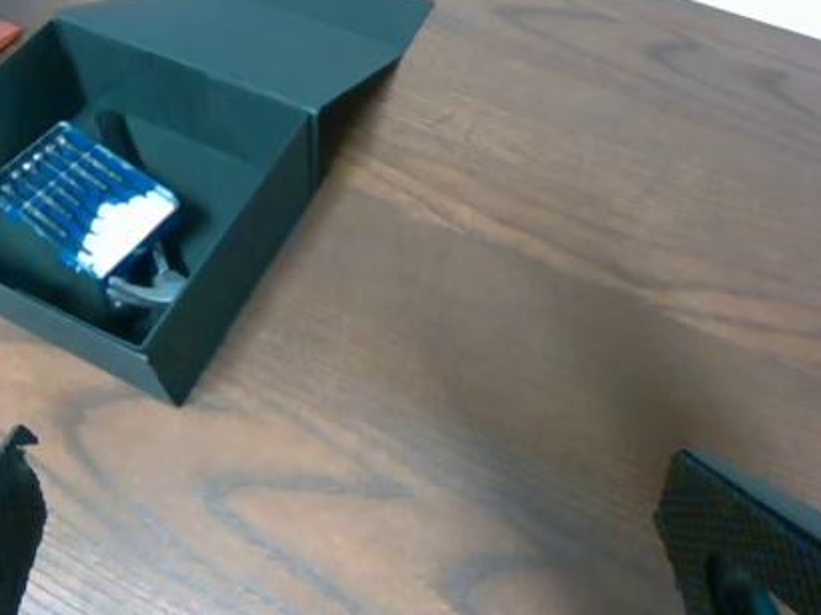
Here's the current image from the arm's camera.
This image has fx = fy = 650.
Sideways adjustment for the box at (233, 59)?
That's 7.8 cm left.

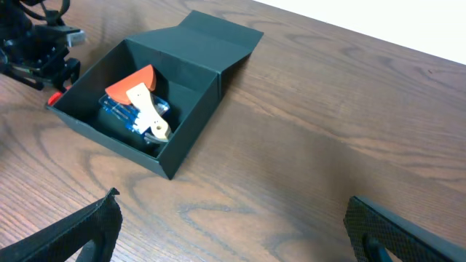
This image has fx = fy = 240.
Sideways adjustment for the box at (193, 51)?
That's 7.5 cm left.

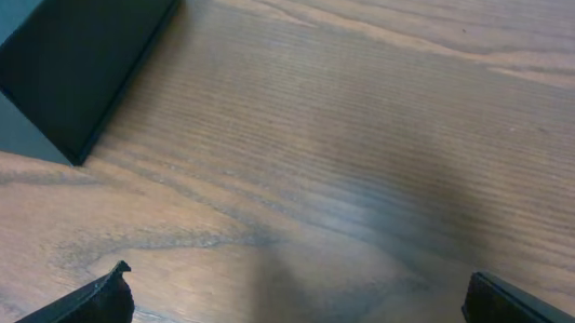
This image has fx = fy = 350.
Sideways adjustment for the box at (54, 39)?
That's 12.3 cm left.

